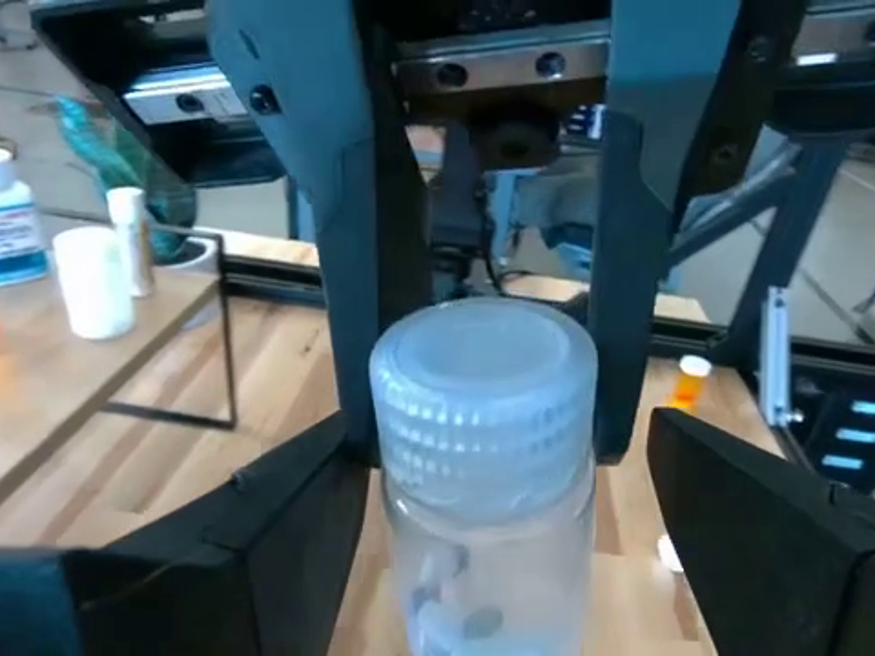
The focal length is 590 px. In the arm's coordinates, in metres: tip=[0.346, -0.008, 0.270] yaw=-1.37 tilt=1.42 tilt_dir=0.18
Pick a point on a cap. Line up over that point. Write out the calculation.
Cap: at (483, 420)
Spot straight below the gripper: (523, 435)
Offset right in the picture: about -0.009 m
Offset up in the picture: about -0.020 m (measured in the arm's xy plane; from this camera angle, the point appears above the landing spot)
Picture right, in the arm's axes = (cos(yaw), sin(yaw)) = (cos(-1.37), sin(-1.37)) = (0.199, -0.980)
Picture up, in the arm's axes = (-sin(yaw), cos(yaw)) = (0.980, 0.199)
Move = offset right * picture right + offset up * picture up = -0.009 * (0.199, -0.980) + (-0.020) * (0.980, 0.199) = (-0.021, 0.005) m
Target = tip + move = (0.346, -0.008) + (-0.021, 0.005) = (0.325, -0.003) m
Distance to move = sqrt((-0.021)^2 + 0.005^2) = 0.022 m
Lined up to begin with (within 0.02 m)? 0.022 >= 0.02, so no
